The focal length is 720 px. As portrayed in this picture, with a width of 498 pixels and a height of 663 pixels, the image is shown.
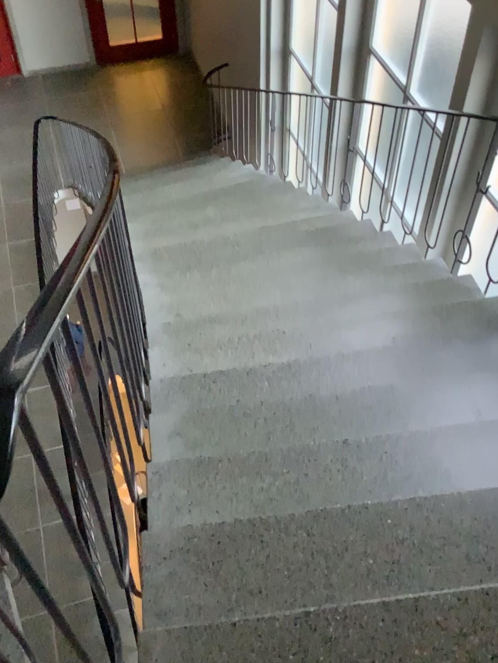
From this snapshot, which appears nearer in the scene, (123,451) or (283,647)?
(283,647)

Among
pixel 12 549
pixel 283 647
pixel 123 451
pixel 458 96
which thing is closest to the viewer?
pixel 12 549

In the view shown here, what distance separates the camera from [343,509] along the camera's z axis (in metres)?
1.82

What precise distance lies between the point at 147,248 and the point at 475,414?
2.90 metres

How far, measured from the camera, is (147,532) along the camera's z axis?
5.85ft

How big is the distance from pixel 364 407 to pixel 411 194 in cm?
237

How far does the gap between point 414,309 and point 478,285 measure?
0.53 m

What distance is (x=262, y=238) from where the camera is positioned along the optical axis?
4.75 meters

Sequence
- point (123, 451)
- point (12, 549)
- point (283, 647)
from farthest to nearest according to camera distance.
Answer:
point (123, 451) > point (283, 647) > point (12, 549)

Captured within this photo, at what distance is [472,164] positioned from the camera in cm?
386

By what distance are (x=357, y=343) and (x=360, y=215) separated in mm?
2257

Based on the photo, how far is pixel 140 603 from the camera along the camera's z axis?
1578 millimetres

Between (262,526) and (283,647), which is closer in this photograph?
(283,647)

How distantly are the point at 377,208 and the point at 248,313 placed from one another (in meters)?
1.77

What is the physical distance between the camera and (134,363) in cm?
204

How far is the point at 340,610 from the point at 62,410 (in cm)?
75

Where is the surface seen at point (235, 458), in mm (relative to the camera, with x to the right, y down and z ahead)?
(-40, 379, 2144)

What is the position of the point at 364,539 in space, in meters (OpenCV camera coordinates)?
(0.28, 0.50, 1.73)

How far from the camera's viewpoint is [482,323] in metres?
3.01

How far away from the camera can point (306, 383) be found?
2.60 m

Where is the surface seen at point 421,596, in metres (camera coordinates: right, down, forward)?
(0.36, 0.55, 1.48)

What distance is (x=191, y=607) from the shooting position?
1590mm
